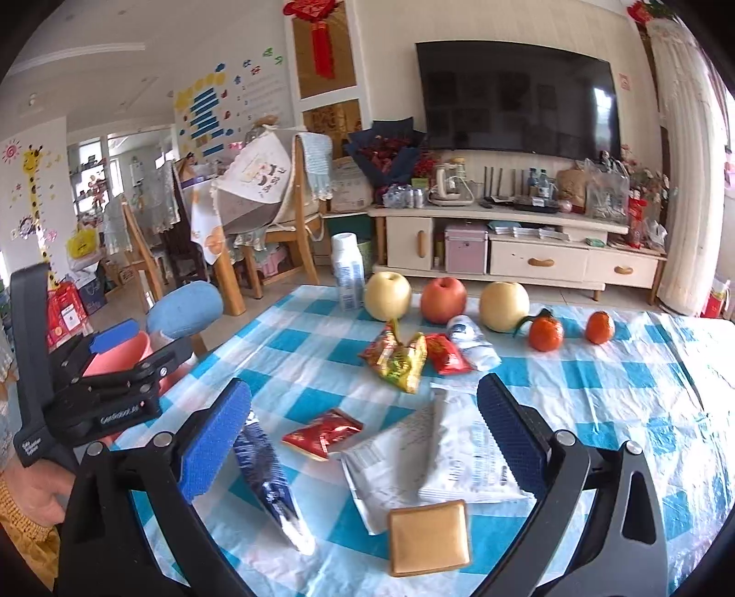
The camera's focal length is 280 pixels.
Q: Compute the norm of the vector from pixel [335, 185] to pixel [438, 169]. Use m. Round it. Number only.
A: 0.64
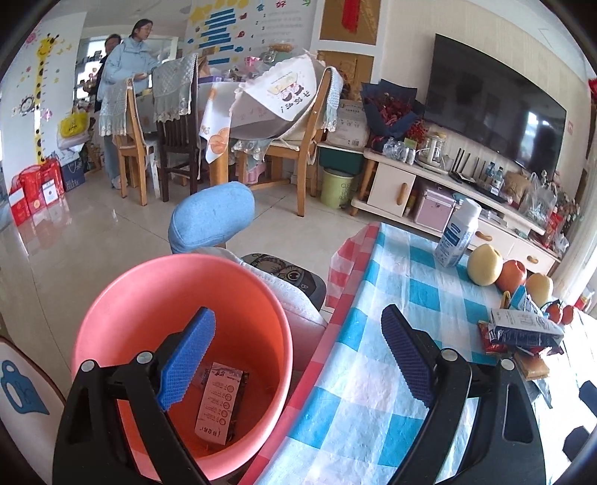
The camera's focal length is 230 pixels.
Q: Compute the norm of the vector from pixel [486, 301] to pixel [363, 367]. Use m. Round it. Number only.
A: 0.30
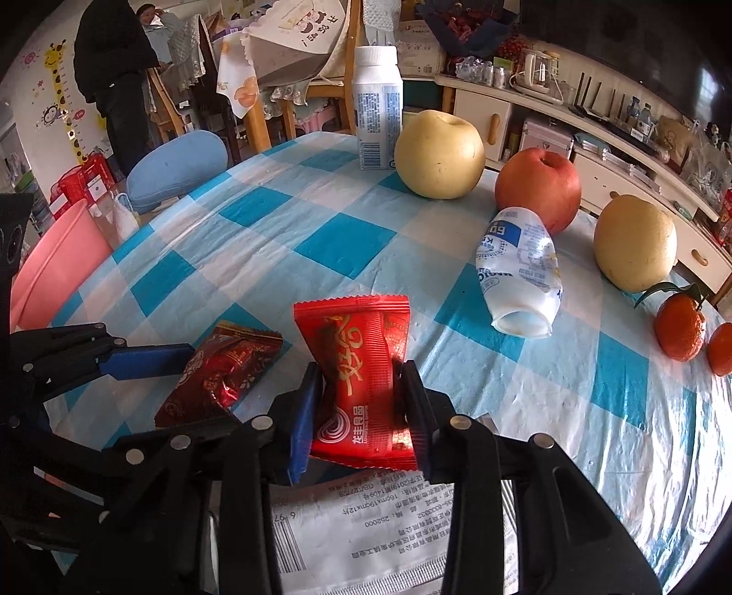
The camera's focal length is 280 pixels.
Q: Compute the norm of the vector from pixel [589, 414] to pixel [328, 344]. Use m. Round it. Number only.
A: 0.15
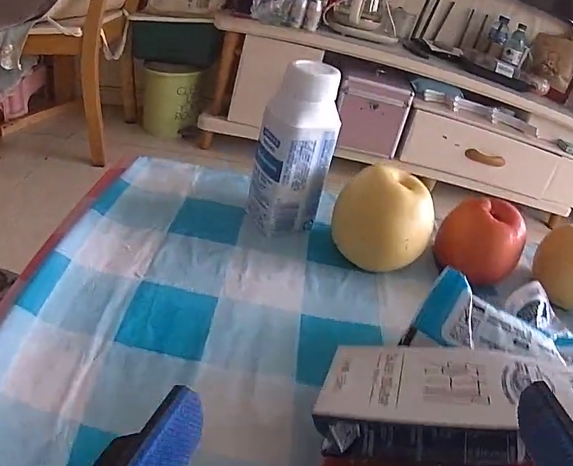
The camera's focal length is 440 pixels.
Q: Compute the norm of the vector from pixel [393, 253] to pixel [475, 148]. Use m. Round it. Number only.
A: 1.15
